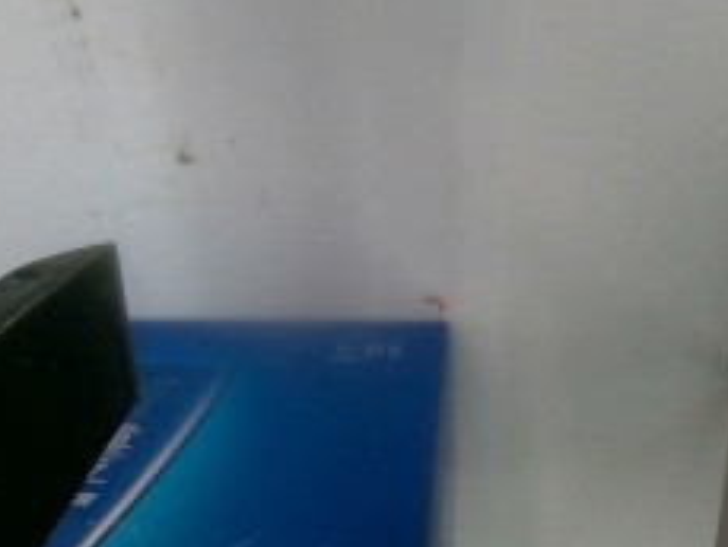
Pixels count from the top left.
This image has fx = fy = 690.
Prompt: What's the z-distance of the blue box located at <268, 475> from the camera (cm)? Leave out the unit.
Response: 24.9

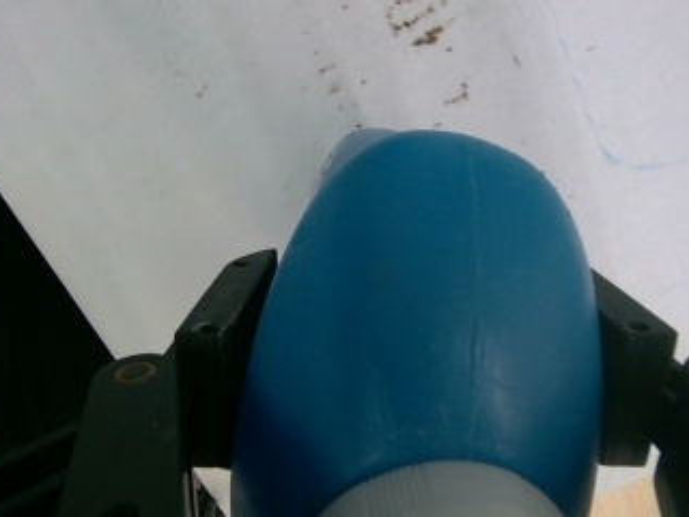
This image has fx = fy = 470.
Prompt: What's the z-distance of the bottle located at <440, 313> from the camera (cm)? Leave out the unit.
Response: 7.0

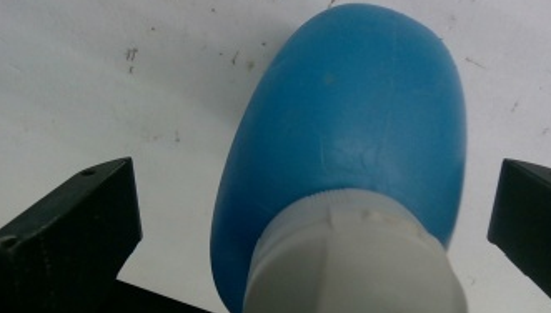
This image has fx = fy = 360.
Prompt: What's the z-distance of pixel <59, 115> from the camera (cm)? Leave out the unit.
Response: 23.8

